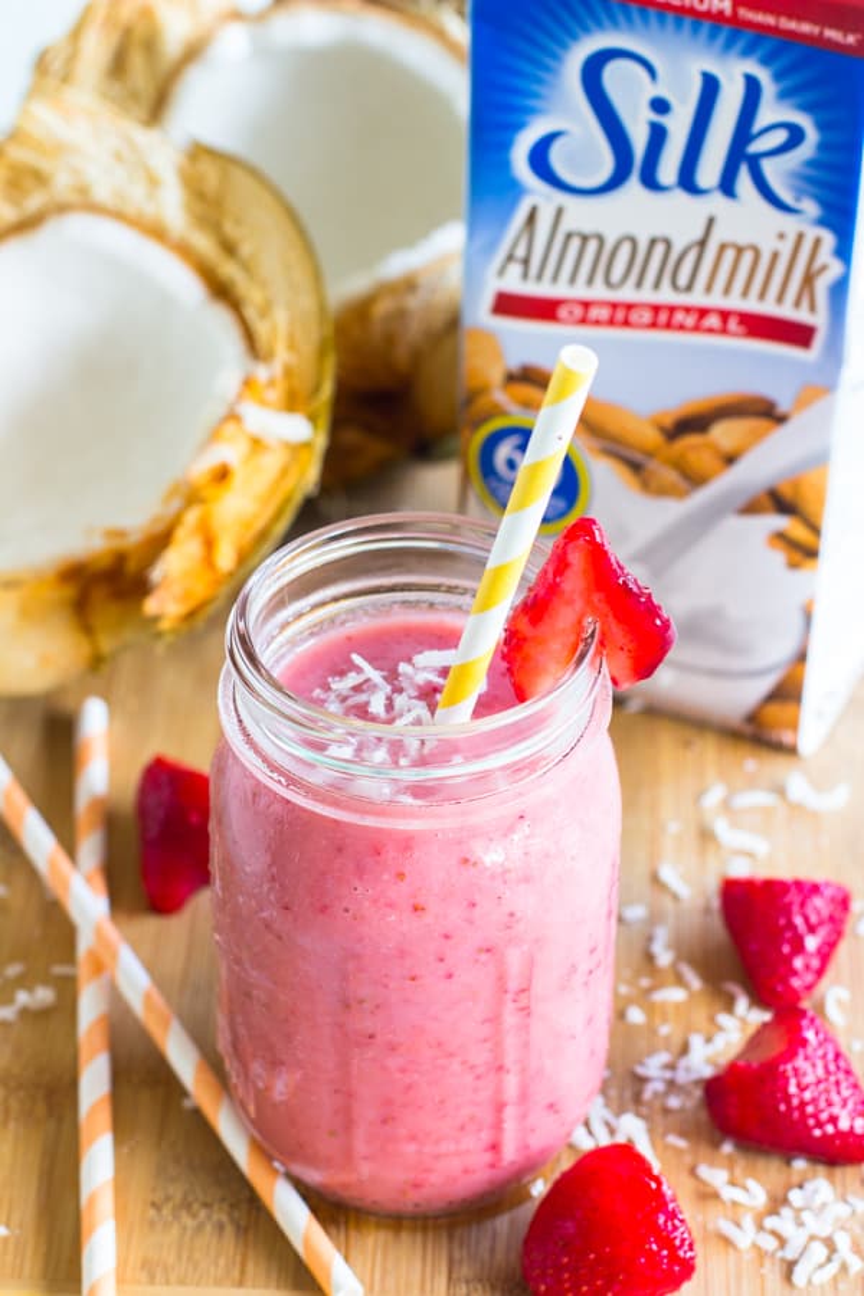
Q1. how far is it the glass mason jar @ (408, 894) to the jar rim @ (401, 540)
A rough figure will do.
A1. 8 cm

Q2. what depth is the glass mason jar @ (408, 894) at
A rough figure will do.
A2. 50 cm

Q3. The spot at (507, 257) is how far from the camera? A rough figure will do.
A3. 64 cm

Q4. How far off is the paper straw @ (519, 530) from the spot at (642, 902)? A rough figure will do.
A4. 17 cm

Q5. Depth reading at the jar rim? A rough figure will do.
A5. 55 cm

Q6. how much behind the paper straw @ (519, 530) is the spot at (642, 902)
A rough figure will do.
A6. 15 cm

Q7. Looking at this photo, what's the depth of the spot at (481, 900)? A rough figure will do.
A7. 51 cm

